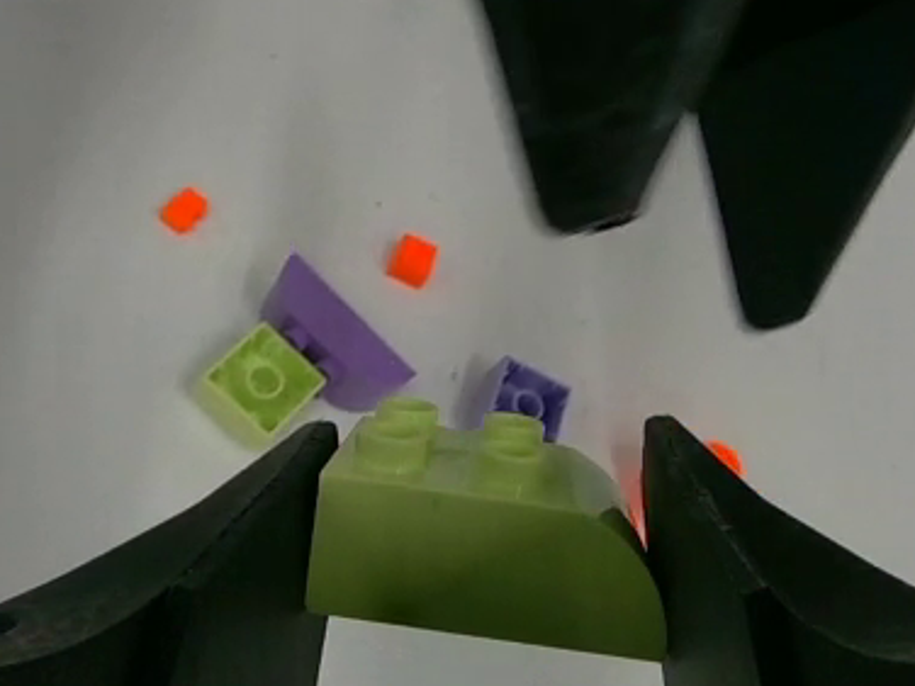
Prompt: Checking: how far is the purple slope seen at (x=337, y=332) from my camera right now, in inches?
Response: It's 13.7 inches away.

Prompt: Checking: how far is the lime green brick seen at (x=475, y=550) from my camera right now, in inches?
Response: It's 4.9 inches away.

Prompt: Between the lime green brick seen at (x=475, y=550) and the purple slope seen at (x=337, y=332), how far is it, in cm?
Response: ~23.5 centimeters

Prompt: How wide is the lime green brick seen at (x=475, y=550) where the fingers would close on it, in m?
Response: Just about 0.041 meters.

